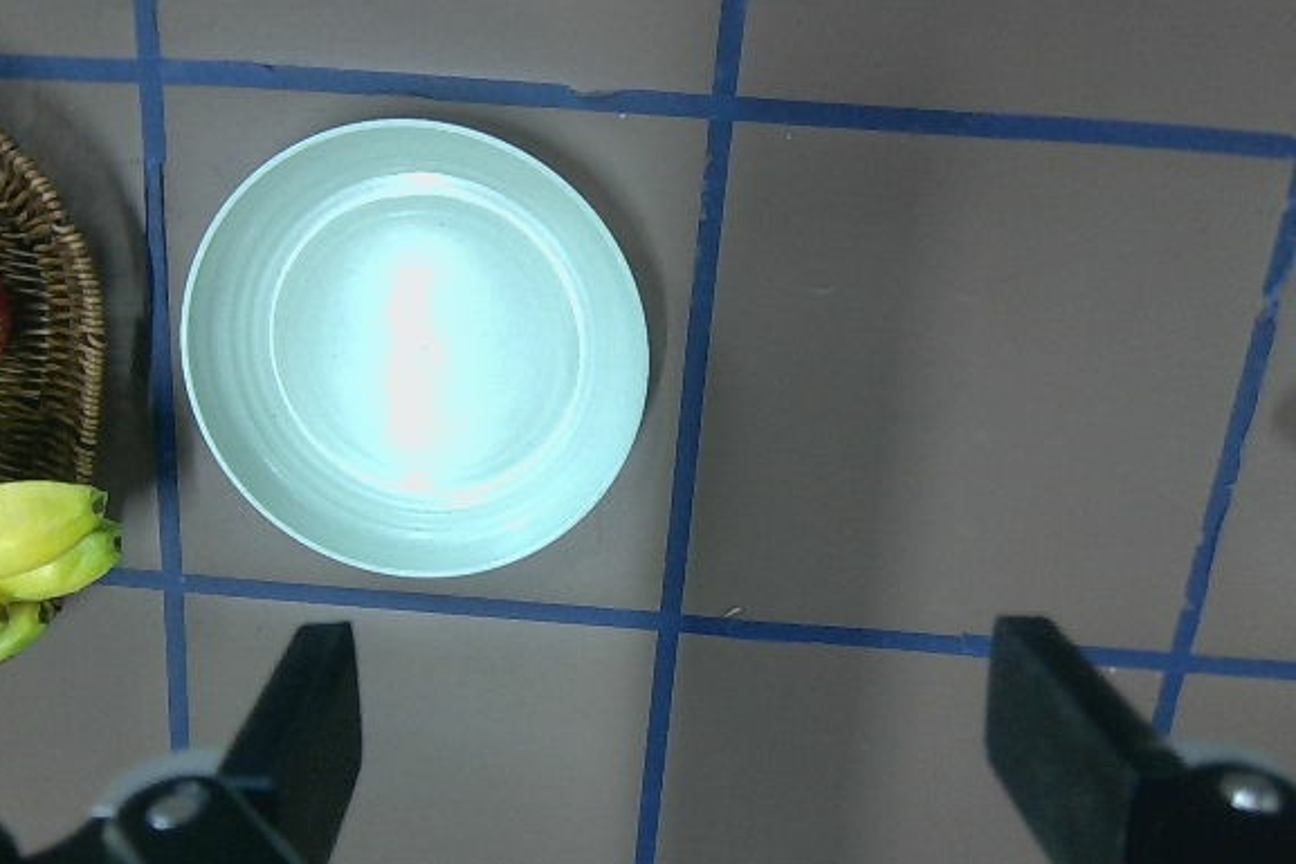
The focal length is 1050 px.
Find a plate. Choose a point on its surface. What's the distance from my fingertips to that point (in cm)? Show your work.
Where the fingertips would meet: at (670, 642), depth ~ 15.9 cm
Plate: at (414, 333), depth ~ 45.4 cm
Forward = object depth - fingertip depth = 45.4 - 15.9 = 29.5 cm
Right of the fingertips ~ -8.9 cm
Down from the fingertips ~ -6.2 cm
Straight-line distance = sqrt(forward**2 + right**2 + down**2) = sqrt(29.5**2 + (-8.9)**2 + (-6.2)**2) = 31.4 cm
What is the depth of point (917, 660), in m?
0.496
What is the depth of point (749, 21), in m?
0.421
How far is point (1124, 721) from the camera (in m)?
0.114
